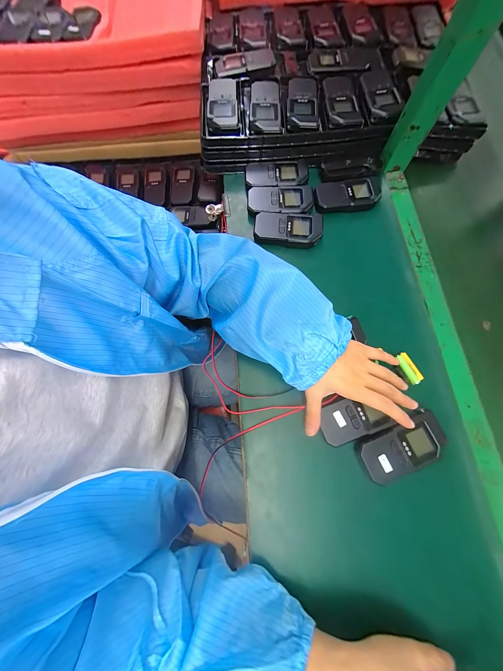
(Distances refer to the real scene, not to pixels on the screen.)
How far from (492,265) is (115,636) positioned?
2.639 feet

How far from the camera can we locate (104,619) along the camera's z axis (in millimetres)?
187

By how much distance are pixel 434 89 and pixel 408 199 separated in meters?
0.141

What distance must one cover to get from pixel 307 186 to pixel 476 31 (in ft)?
0.756

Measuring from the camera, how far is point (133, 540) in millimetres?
234

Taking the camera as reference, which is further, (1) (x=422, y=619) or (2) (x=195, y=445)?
(2) (x=195, y=445)

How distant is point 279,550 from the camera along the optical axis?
0.278 m

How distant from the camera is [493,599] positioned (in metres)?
0.250

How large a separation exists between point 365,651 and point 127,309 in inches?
16.55

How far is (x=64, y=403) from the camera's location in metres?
0.198

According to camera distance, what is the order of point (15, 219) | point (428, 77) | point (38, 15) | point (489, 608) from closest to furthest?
1. point (15, 219)
2. point (489, 608)
3. point (428, 77)
4. point (38, 15)

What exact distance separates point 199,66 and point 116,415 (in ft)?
2.097

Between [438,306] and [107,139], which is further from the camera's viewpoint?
[107,139]

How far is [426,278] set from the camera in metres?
0.368

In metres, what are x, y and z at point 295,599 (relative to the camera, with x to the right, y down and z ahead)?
(0.050, 0.302, 0.254)

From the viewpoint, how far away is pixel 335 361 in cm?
27.3

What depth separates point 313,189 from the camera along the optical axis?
15.79 inches

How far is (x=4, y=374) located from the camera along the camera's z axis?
0.151 meters

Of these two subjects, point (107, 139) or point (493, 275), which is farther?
point (107, 139)

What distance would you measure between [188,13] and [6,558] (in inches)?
36.50

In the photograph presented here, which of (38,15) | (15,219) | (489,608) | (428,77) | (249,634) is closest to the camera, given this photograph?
(15,219)

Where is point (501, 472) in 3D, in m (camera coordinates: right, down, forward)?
(0.338, 0.185, 0.300)

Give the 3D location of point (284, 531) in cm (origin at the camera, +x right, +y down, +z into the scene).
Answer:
(4.1, 24.9, 28.1)
